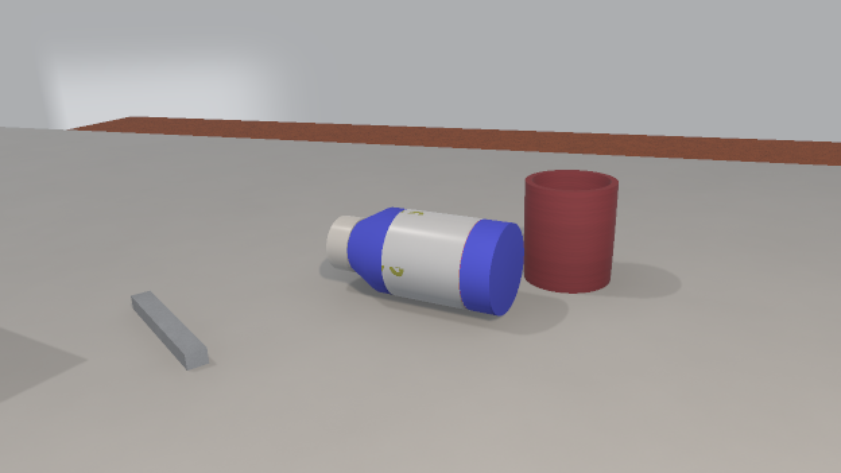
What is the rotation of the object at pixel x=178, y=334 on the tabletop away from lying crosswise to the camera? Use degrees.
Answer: 53
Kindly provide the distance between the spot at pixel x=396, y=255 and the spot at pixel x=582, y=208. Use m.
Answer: 0.096
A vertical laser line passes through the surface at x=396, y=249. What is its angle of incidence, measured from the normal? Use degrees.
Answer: 65
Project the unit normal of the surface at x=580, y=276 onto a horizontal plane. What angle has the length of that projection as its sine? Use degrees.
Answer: 88
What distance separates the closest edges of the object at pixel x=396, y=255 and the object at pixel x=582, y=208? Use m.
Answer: 0.013
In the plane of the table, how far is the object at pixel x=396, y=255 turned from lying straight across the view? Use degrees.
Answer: 29
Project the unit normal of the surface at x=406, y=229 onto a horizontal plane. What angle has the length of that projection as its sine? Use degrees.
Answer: 37
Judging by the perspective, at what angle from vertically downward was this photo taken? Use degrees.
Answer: 71
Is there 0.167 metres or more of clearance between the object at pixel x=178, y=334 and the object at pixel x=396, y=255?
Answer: no
